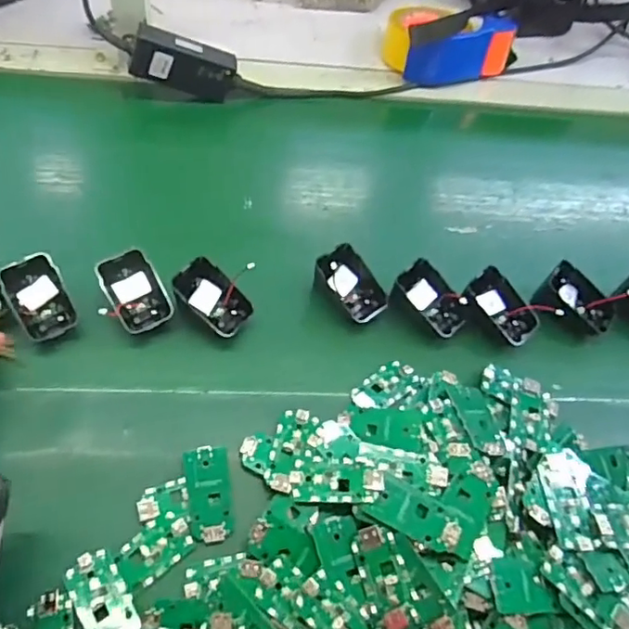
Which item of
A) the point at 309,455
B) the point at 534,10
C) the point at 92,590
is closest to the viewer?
the point at 92,590

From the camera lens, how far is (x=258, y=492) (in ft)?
1.404

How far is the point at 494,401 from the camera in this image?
1.624ft

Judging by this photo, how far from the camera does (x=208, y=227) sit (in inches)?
36.73

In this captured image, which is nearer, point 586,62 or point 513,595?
point 513,595

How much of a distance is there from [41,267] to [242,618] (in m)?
0.311

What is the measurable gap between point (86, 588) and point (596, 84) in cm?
82.4

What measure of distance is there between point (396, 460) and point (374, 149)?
575 mm

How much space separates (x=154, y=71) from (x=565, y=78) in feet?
1.790

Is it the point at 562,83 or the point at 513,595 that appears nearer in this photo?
the point at 513,595

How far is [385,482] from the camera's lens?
0.415 m

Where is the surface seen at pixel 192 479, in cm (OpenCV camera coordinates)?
(-8.9, 11.8, 41.6)

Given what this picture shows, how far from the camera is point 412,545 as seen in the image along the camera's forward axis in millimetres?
399

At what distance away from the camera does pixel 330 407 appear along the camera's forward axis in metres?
0.468

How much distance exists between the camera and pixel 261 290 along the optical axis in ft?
3.305

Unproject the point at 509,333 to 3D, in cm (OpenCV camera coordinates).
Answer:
(17.2, 1.6, 52.9)

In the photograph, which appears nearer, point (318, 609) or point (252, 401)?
point (318, 609)

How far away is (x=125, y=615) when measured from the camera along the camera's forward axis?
0.366 m

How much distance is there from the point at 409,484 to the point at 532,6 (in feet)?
2.593

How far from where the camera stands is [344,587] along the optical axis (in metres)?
0.386

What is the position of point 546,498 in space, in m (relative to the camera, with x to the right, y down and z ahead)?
(0.165, 0.131, 0.435)

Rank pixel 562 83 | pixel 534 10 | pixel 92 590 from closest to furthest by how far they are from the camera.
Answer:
1. pixel 92 590
2. pixel 562 83
3. pixel 534 10

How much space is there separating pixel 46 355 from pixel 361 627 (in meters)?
0.313
